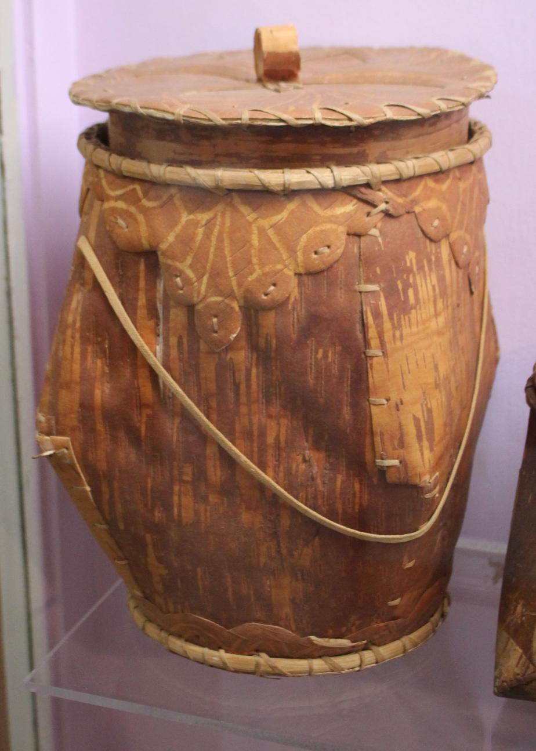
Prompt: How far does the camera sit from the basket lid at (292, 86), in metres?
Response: Approx. 0.80m.

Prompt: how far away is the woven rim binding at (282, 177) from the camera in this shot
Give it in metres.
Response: Approx. 0.74m.

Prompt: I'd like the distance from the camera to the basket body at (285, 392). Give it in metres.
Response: Approx. 0.77m.

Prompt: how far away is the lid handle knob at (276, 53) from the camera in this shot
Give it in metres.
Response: Approx. 0.80m.

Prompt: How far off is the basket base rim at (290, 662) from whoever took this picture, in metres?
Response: Approx. 0.83m.

